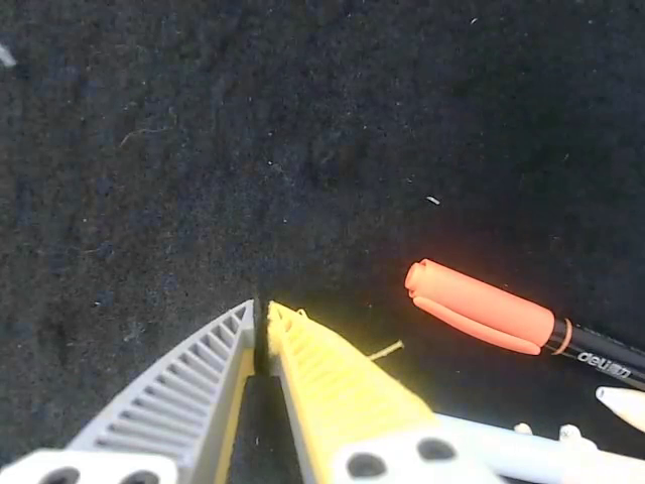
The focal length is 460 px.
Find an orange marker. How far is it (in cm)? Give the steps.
Location: (485, 312)
Edge pixels: (517, 351), (537, 304)
Span in pixels = sqrt((537 - 517)^2 + (351 - 304)^2) = 51 px
Physical span ≈ 1.4 cm
Depth = focal length * physical span / span in pixels = 460 * 1.4 / 51 = 12.6 cm
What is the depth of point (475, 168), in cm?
13.9
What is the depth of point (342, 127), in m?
0.140
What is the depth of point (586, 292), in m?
0.137
